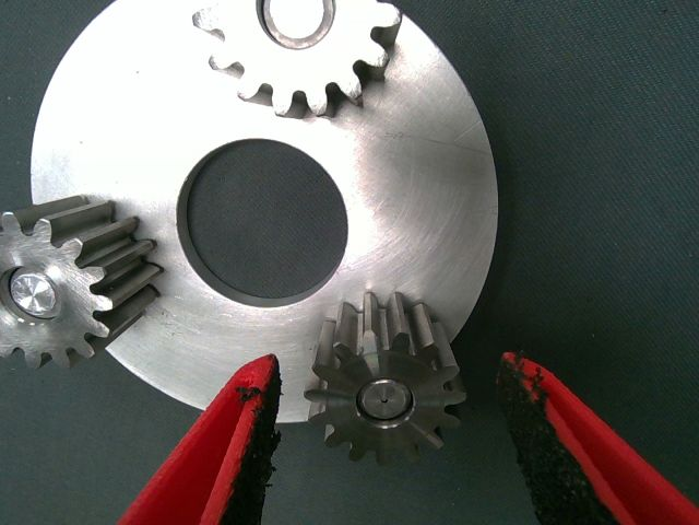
[INFO] depth offset the surface at x=482, y=418 relative to the surface at x=647, y=119: 3 cm
[INFO] distance from camera to the surface at x=258, y=176: 13 cm
[INFO] far object the surface at x=388, y=500 vs the surface at x=250, y=82: the surface at x=388, y=500
[INFO] the surface at x=307, y=33 distance to camera: 9 cm
[INFO] distance from camera to the surface at x=402, y=326: 11 cm
[INFO] dist the surface at x=388, y=500 to the surface at x=647, y=119: 16 cm
